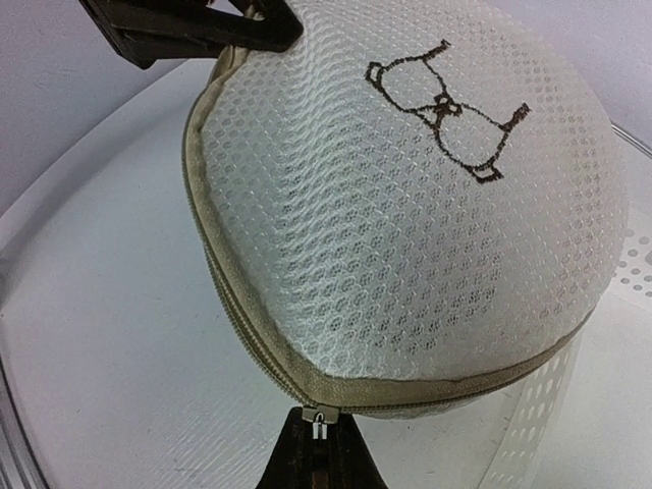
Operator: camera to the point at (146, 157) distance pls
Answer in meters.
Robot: Around 0.389 meters
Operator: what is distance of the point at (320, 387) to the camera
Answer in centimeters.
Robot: Around 7.6 centimeters
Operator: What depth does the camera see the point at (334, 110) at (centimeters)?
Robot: Around 10.3 centimeters
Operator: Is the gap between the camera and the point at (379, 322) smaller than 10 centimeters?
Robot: Yep
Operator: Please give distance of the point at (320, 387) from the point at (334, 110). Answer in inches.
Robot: Around 3.1 inches
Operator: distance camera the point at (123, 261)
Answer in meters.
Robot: Around 0.313 meters
